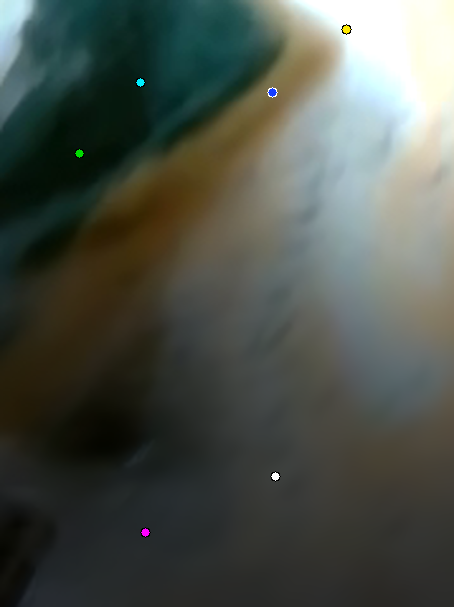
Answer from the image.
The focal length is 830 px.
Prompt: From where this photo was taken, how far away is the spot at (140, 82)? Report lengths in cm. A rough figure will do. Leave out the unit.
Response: 15

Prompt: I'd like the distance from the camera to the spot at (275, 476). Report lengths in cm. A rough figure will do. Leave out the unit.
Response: 15

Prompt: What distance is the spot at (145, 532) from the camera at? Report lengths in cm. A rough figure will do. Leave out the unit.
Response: 16

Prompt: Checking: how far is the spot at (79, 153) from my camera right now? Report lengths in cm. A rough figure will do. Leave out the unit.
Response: 15

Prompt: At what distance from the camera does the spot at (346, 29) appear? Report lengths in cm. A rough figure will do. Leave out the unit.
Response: 15

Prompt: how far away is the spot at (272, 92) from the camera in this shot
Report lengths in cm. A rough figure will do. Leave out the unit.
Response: 15

